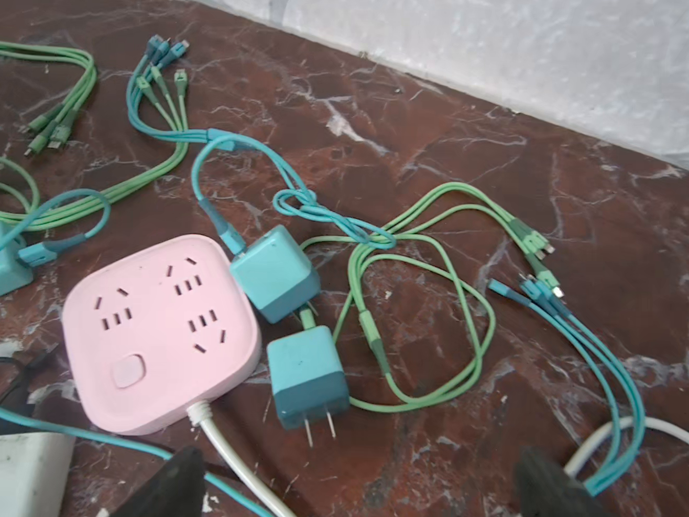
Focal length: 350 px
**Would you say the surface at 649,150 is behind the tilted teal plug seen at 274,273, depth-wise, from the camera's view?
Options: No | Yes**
Yes

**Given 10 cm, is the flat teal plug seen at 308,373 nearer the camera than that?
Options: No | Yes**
No

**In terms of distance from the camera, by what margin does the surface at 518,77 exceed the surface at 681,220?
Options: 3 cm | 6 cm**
6 cm

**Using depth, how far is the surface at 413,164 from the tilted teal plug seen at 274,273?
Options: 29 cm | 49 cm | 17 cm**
17 cm

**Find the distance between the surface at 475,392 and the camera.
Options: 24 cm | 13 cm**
24 cm

